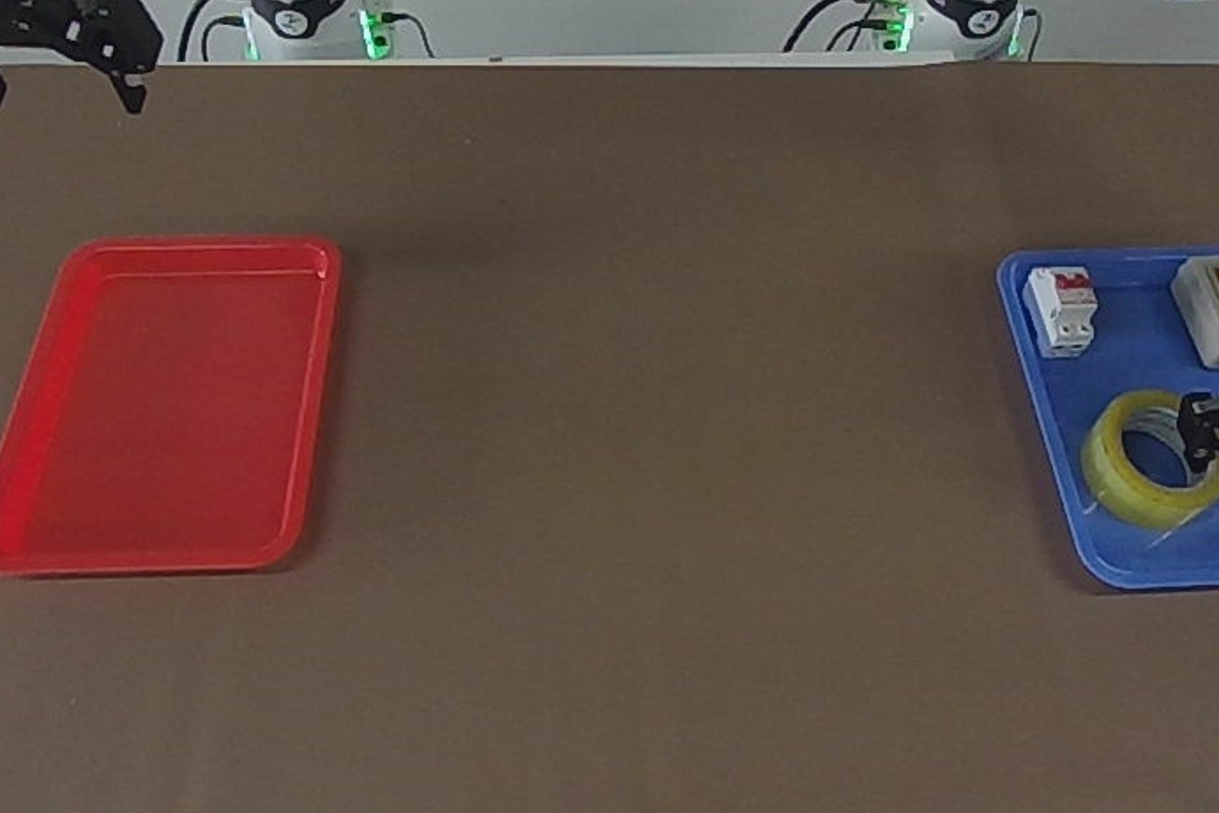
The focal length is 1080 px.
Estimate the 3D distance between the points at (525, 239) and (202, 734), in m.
0.521
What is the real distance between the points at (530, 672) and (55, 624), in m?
0.382
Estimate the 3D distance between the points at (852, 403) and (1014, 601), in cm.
21.6
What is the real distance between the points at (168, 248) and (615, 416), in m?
0.469
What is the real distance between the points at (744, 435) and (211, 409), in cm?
48.1
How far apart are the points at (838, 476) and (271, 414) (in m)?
0.509
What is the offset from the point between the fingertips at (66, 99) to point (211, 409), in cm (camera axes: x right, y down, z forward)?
-0.5, 23.7, 25.4
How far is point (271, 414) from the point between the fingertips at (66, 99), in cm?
35.4
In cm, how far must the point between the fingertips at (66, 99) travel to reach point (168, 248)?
35.5
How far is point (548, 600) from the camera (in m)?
0.884
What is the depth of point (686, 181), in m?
1.149
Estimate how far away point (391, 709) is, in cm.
83.3
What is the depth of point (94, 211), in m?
1.109
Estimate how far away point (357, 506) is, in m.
0.928
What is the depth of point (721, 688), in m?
0.847
